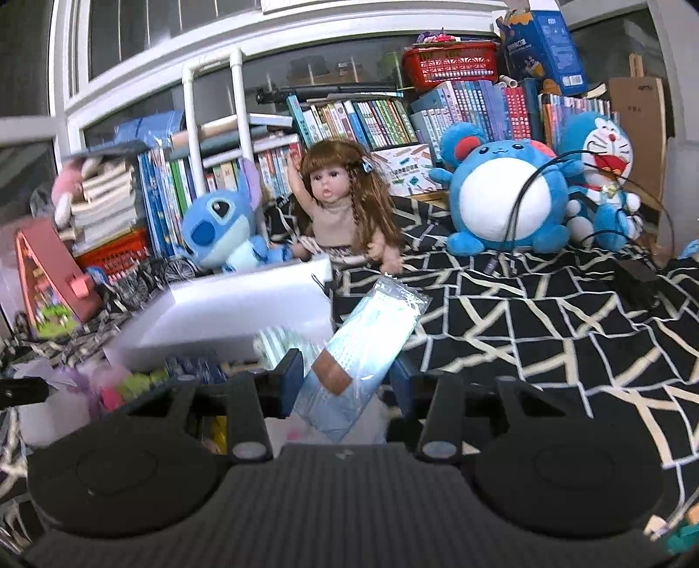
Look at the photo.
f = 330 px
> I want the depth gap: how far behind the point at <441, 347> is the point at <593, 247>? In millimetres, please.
127 millimeters
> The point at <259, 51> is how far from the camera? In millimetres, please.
661 millimeters
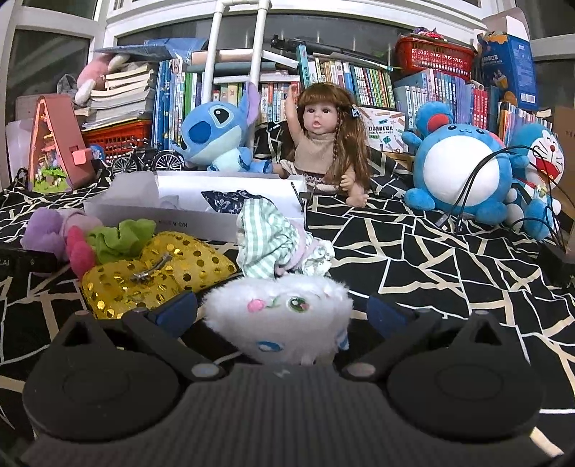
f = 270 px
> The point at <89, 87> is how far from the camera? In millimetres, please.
494 millimeters
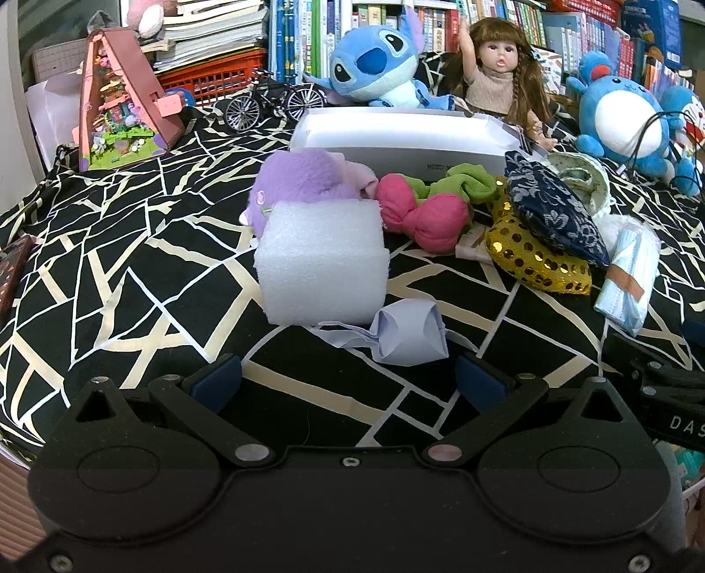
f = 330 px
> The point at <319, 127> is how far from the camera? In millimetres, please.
468 millimeters
